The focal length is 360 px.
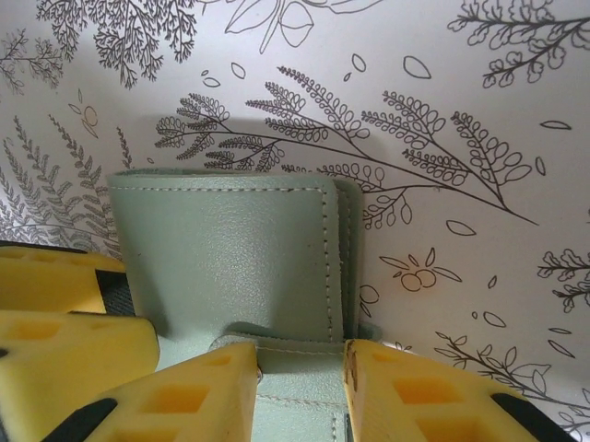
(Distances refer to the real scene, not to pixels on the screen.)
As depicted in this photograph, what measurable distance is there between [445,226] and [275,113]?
2.06 inches

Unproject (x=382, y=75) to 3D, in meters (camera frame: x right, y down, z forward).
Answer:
(0.019, -0.033, 0.081)

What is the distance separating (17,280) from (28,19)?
99mm

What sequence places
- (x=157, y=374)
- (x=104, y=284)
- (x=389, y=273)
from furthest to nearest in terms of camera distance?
(x=104, y=284) > (x=389, y=273) > (x=157, y=374)

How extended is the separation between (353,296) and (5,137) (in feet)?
0.596

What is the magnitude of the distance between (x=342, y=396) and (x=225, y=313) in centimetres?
3.8

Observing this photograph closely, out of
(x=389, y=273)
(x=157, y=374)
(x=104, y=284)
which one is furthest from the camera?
(x=104, y=284)

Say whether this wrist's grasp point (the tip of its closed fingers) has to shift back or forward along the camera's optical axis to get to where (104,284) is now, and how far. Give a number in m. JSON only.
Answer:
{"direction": "forward", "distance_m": 0.038}

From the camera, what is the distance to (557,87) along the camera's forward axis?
66mm

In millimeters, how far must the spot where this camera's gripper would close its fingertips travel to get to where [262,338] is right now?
12

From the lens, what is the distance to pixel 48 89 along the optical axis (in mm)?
143

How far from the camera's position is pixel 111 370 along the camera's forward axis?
9.2cm

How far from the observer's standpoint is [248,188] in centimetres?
8.5

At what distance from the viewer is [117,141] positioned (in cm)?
13.1

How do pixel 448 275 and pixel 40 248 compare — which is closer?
pixel 448 275

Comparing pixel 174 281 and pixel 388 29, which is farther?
pixel 174 281

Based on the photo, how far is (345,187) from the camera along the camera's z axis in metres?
0.090

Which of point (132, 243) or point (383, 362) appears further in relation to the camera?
point (132, 243)

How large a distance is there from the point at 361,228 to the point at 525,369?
51 mm

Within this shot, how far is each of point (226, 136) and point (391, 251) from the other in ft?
0.190

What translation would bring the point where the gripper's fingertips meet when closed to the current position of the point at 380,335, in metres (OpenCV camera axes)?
(0.022, -0.003, 0.007)

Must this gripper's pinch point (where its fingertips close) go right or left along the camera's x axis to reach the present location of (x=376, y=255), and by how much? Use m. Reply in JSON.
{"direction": "right", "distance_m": 0.019}

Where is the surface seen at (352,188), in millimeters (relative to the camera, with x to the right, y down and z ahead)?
(14, -8, 90)

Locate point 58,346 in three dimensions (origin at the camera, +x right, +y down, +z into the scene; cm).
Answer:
(-5.4, 2.8, 8.0)

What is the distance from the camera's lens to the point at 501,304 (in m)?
0.083

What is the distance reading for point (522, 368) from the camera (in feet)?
0.277

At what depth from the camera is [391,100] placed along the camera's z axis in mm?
81
